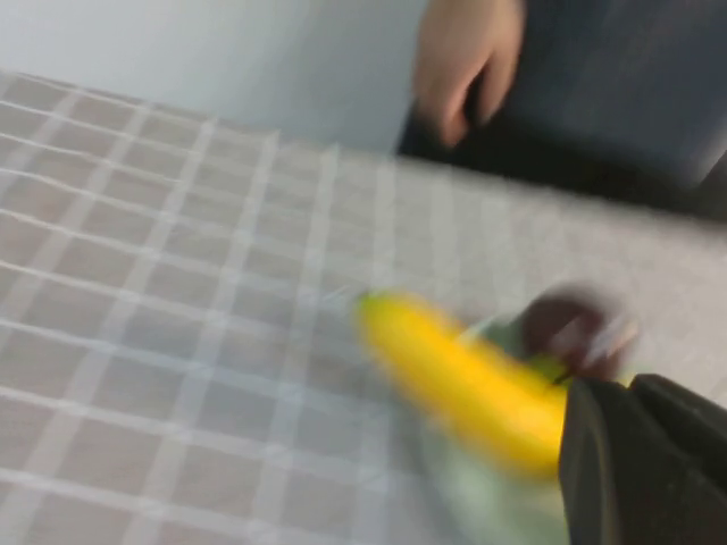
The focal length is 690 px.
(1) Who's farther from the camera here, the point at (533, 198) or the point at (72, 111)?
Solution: The point at (533, 198) is further.
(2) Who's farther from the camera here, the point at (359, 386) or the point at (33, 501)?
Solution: The point at (359, 386) is further.
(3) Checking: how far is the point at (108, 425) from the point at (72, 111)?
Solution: It comes to 28 cm.
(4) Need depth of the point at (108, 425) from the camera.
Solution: Roughly 31 cm.
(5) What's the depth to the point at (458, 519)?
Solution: The depth is 34 cm.
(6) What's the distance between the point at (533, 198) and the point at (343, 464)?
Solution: Roughly 36 cm.
